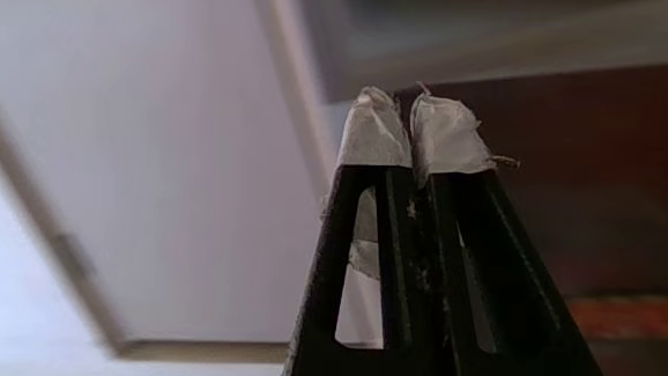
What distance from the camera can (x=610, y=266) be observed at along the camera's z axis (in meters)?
0.835

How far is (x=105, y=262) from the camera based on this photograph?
139.0 centimetres

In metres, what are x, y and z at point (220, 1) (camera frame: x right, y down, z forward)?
(-0.148, -0.242, 0.955)

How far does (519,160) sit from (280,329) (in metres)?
0.748

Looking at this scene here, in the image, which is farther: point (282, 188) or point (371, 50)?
point (282, 188)

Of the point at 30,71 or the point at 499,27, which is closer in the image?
the point at 499,27

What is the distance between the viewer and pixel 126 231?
4.330 feet

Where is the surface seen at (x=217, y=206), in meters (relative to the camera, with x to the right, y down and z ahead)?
(-0.189, 0.029, 1.220)

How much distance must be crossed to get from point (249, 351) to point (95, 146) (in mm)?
521

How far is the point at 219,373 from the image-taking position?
4.924 feet

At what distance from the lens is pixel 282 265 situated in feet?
4.223

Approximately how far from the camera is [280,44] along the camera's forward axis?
0.977 meters

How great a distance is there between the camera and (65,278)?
140.7 cm

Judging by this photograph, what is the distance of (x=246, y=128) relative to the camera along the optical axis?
1093mm

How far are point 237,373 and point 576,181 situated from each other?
92.5cm

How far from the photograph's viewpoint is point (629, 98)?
684 mm

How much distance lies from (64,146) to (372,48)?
69.3cm

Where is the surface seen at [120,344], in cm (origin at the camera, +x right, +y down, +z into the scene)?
(-43.7, 31.9, 154.5)

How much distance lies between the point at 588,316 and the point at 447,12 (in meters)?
0.435

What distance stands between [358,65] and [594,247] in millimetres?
335

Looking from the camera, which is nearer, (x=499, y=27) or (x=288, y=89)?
(x=499, y=27)
